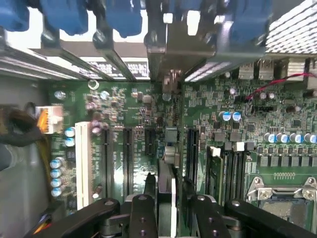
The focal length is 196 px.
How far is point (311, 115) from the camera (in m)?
0.191
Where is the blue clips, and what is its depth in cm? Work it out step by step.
Pixel: (118, 17)
Edge pixels: (107, 19), (141, 19)
Apparent size = 141 − 107 = 34 px
True size ≈ 1.1 cm
Distance from the camera = focal length × true size / apparent size = 196 × 1.1 / 34 = 6.3 cm
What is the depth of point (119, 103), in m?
0.184
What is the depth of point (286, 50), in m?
0.141
